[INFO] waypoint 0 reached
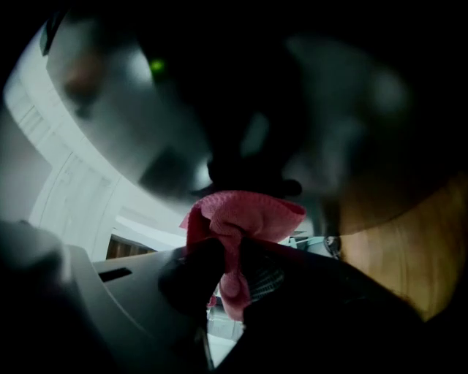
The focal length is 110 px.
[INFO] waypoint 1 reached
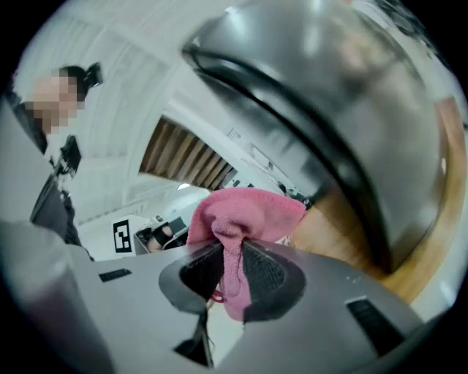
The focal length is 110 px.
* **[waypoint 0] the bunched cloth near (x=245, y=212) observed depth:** 10 cm
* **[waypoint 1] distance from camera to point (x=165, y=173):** 234 cm
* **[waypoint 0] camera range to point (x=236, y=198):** 10 cm
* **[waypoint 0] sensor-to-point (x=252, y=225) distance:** 10 cm
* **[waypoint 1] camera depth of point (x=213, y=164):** 271 cm
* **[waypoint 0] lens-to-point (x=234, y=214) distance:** 10 cm
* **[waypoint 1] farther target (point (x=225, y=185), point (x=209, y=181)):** point (x=209, y=181)
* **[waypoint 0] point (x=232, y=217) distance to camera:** 10 cm
